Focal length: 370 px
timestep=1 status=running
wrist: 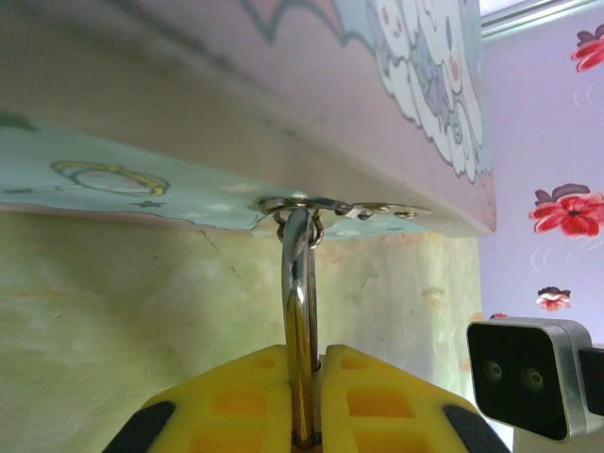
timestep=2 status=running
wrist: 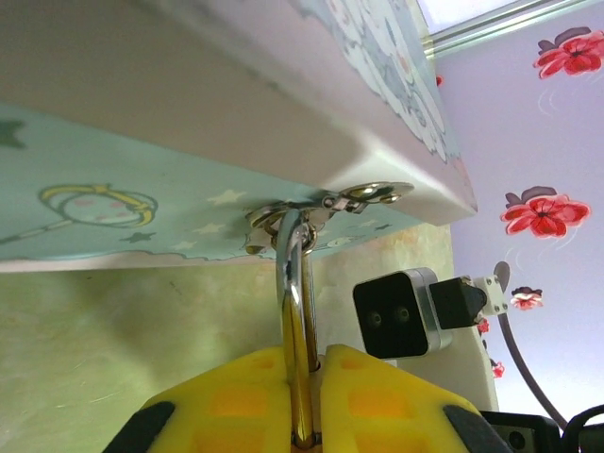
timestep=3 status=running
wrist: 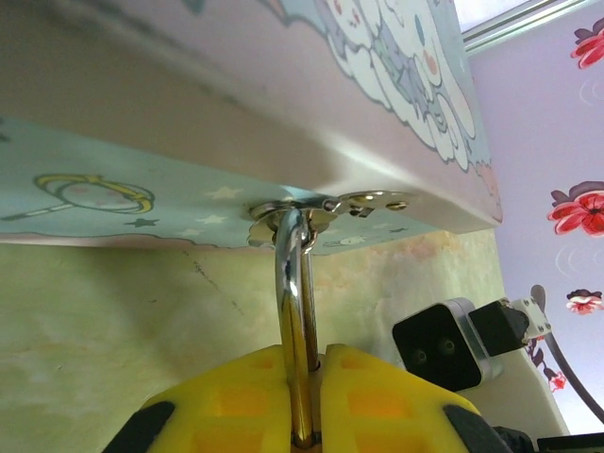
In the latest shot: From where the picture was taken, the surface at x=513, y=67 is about 66.8 cm away.
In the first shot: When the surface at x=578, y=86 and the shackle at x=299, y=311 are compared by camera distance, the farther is the surface at x=578, y=86.
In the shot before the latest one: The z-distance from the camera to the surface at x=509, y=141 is 64.6 cm.
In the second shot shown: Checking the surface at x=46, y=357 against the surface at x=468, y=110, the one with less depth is the surface at x=46, y=357.
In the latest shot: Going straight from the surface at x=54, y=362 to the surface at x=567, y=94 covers 76.7 cm.
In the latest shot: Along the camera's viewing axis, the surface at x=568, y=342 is 55.3 cm out.
